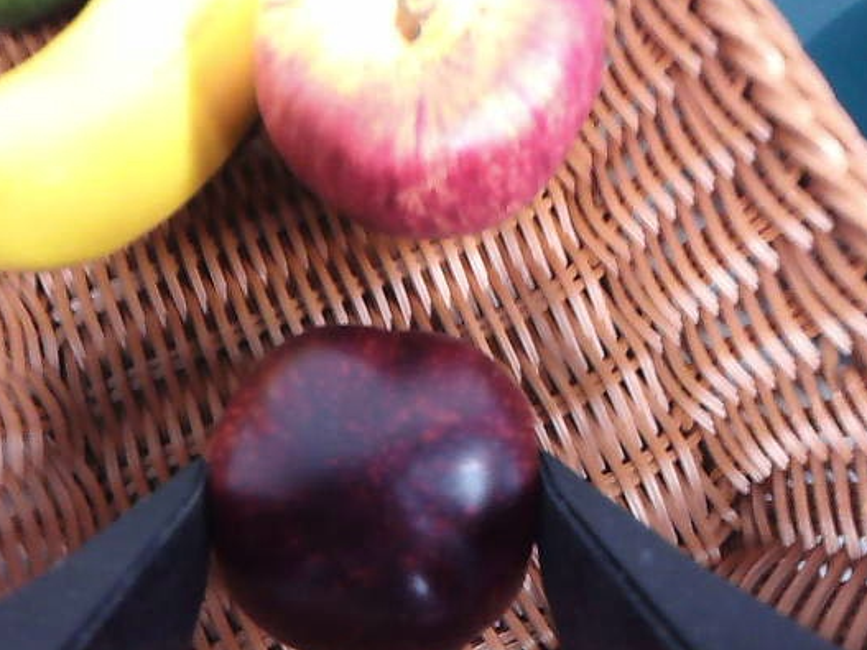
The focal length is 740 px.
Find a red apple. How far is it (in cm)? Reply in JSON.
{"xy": [430, 60], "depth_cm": 13.0}
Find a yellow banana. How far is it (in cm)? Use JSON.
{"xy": [86, 150], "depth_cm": 13.4}
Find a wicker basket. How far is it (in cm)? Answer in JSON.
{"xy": [726, 282], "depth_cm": 15.6}
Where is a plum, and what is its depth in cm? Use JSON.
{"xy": [379, 497], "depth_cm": 10.1}
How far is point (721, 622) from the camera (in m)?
0.07
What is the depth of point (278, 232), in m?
0.19
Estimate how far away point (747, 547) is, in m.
0.16
